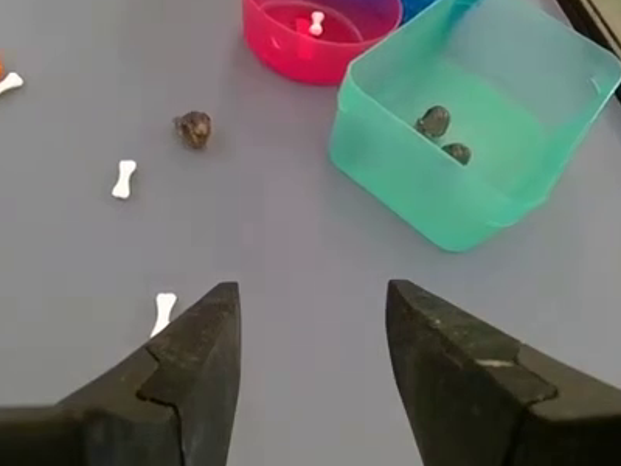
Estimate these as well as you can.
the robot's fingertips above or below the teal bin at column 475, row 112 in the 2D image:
Below
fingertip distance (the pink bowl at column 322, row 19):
344 mm
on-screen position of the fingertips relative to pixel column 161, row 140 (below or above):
Below
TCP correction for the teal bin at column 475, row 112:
Right by 151 mm; up by 3 mm
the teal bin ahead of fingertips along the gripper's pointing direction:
295 mm
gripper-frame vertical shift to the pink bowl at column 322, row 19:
Up by 70 mm
